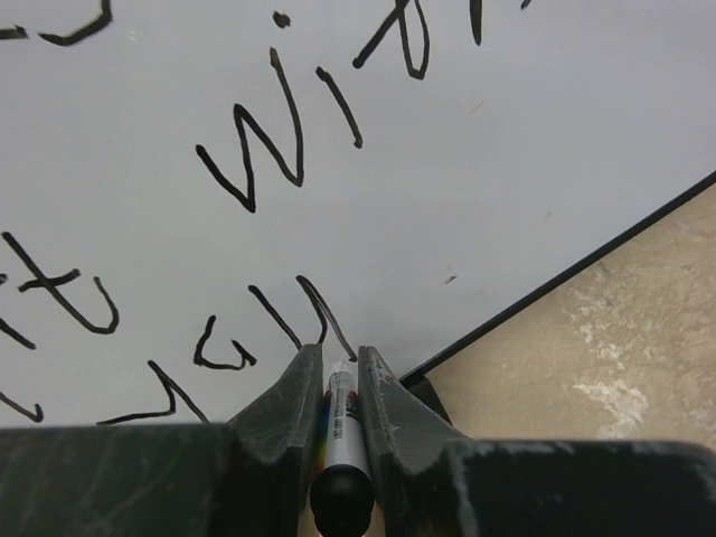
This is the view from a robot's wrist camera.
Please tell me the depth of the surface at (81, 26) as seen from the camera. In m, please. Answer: 0.134
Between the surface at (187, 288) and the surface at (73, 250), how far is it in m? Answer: 0.040
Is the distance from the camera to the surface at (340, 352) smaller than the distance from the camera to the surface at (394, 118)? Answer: No
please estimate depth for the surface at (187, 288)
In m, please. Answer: 0.183
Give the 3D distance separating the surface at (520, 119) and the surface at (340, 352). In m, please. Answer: 0.119
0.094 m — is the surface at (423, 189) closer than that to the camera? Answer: No
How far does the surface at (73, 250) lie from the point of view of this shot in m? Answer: 0.164
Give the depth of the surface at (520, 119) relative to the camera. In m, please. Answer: 0.182
